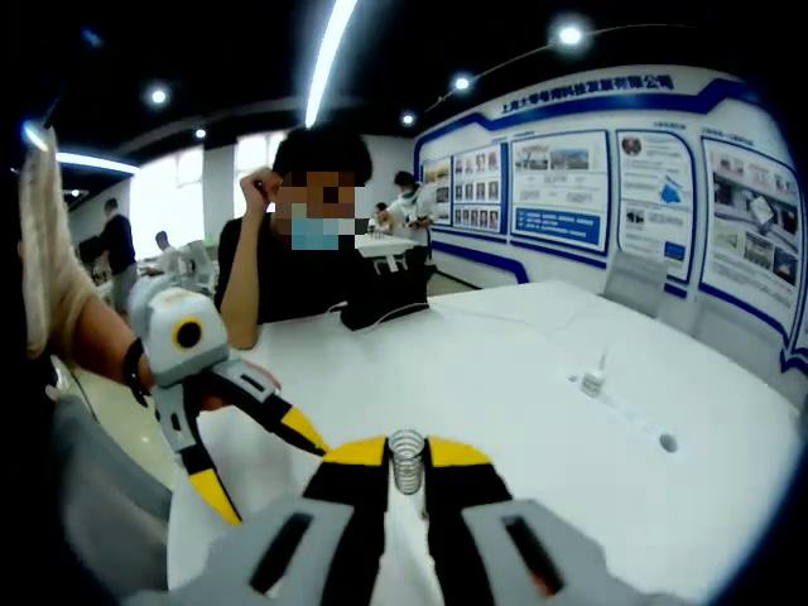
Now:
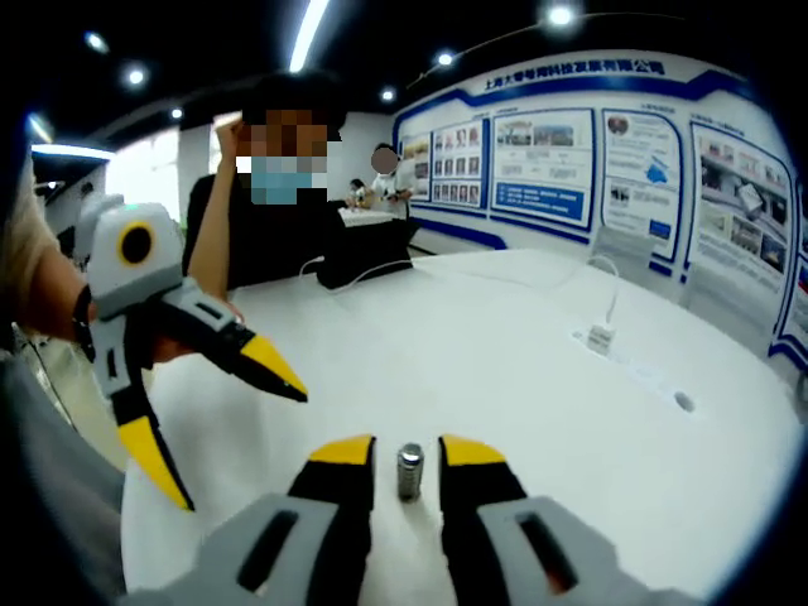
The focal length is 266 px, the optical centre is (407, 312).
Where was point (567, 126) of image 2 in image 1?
[582, 149]
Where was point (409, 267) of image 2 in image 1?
[426, 308]
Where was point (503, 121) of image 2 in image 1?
[520, 145]
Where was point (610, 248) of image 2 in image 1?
[626, 272]
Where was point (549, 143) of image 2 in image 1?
[566, 167]
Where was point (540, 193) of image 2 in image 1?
[559, 218]
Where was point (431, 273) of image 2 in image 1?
[446, 314]
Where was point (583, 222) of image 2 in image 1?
[600, 247]
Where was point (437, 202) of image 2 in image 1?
[458, 227]
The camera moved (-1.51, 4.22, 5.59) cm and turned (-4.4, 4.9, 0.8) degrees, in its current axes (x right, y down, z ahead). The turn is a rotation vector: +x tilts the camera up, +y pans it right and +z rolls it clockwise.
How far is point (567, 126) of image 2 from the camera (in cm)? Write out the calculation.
Match in image 1: (582, 149)
Lens distortion: too large to triangulate
Estimated depth ≈ 149.3 cm
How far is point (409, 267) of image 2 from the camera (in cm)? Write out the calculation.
Match in image 1: (426, 308)
Lens distortion: small
Without the rotation = (426, 308) rotated by (4.4, -4.9, -0.8) degrees = (403, 287)
Disparity in y = 287 − 267 = 20 px
Pixels from centre = 287 − 312 = -25 px
Depth = (focal length × move down − pixels from centre × move ahead) ÷ disparity = (266 × 4.22 − (-25) × 5.59) ÷ 20 = (1122.52 − (-139.75)) ÷ 20 = 1262.27 ÷ 20 = 63.1 cm
